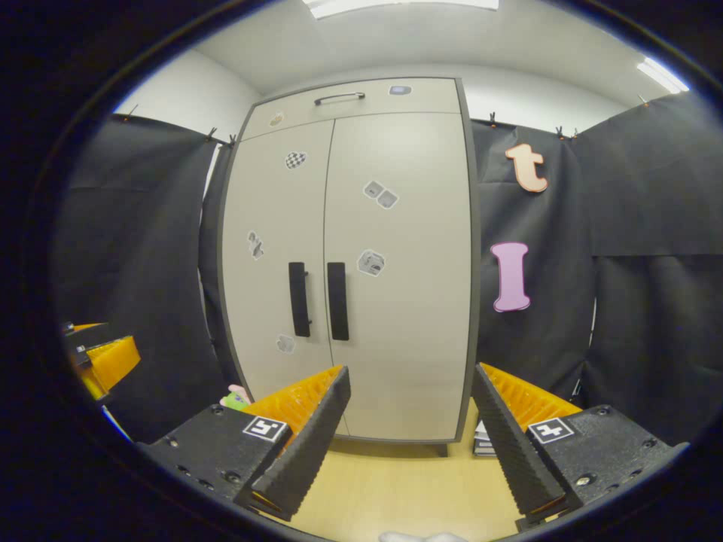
(1) In this picture, how far from the camera is the surface at (x=460, y=382)? A rough figure will do.
Solution: 39 cm
(2) Taking 20 cm as the threshold, is the surface at (x=349, y=424) beyond it from the camera? Answer yes or no.
Solution: yes
(3) Does the camera see the surface at (x=562, y=292) at a greater distance than the surface at (x=283, y=363)? Answer yes or no.
Solution: yes
(4) How far from the camera would you say the surface at (x=514, y=171) is? A rough figure will do.
Solution: 83 cm
(5) Figure out whether the surface at (x=309, y=178) or the surface at (x=608, y=228) is nearer the camera.
Solution: the surface at (x=309, y=178)
(6) How far apart, point to point, are the surface at (x=514, y=171) and the surface at (x=562, y=292)? A rough figure will do.
Solution: 65 cm
